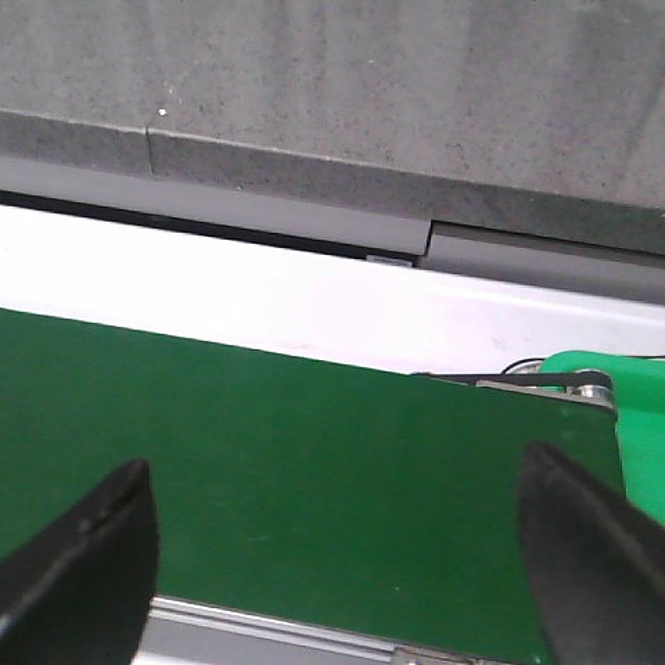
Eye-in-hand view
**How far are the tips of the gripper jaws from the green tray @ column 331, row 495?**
9 inches

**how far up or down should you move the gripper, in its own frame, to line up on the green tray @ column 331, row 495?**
down by 5 inches

